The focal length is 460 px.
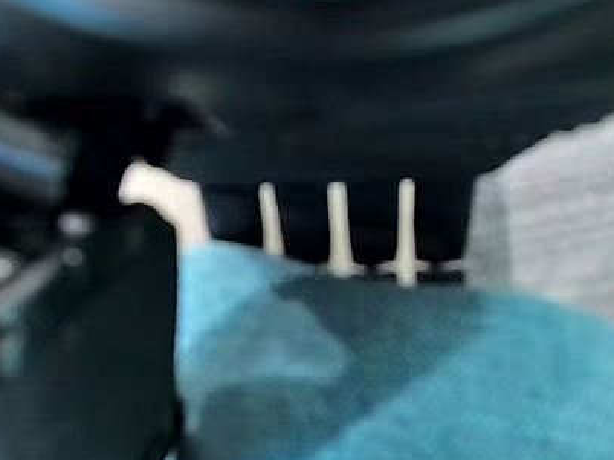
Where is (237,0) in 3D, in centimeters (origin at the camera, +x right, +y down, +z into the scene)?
(-0.7, -2.4, 5.1)

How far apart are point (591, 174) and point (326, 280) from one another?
1.254 ft

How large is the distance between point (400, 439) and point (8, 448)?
76 mm

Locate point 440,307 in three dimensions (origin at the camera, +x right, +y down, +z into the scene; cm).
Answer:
(3.6, 2.1, 12.1)

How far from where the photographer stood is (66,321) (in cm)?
6.6

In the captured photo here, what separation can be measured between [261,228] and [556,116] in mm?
76

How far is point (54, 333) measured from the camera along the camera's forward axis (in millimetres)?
65

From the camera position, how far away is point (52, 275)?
0.063 meters

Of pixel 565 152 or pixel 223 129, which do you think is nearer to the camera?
pixel 223 129

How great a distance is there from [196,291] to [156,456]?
0.042m

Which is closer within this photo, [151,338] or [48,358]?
[48,358]

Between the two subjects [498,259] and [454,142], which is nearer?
[454,142]

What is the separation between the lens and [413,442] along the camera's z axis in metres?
0.103

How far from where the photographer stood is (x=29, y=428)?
7.0 centimetres

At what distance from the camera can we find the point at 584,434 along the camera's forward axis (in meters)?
0.107

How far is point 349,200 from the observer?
10.5cm

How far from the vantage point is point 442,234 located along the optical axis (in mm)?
117

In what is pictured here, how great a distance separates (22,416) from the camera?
0.226 ft

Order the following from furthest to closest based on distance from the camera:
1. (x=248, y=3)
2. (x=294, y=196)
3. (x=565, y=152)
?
(x=565, y=152) → (x=294, y=196) → (x=248, y=3)

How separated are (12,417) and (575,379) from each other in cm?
12.4

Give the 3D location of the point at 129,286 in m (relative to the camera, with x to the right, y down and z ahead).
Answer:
(-0.028, 0.009, 0.076)

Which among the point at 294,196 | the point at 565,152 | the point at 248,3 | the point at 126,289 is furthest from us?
the point at 565,152
